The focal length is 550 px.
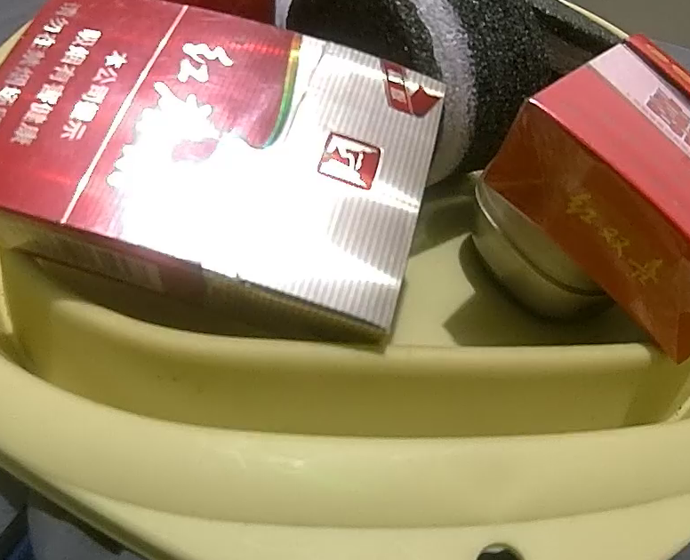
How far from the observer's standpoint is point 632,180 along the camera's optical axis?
0.270ft

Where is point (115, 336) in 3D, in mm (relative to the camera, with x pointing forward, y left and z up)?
(79, 35, -8)

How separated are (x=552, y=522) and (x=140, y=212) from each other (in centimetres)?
7.1

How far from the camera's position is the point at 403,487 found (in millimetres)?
59

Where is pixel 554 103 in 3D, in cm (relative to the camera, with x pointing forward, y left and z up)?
(8.8, -3.6, 3.2)

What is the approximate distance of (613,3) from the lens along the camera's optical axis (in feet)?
5.86

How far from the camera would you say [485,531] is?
58 mm

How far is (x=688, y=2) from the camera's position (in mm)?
1641

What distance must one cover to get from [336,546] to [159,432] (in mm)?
25

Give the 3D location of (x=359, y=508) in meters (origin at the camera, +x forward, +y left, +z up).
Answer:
(0.058, -0.002, -0.026)

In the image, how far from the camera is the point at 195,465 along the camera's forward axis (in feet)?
0.19

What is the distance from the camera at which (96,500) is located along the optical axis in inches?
2.26

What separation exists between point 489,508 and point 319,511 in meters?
0.02

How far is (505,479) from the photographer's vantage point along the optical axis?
0.198 ft

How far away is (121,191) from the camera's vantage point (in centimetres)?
7.8
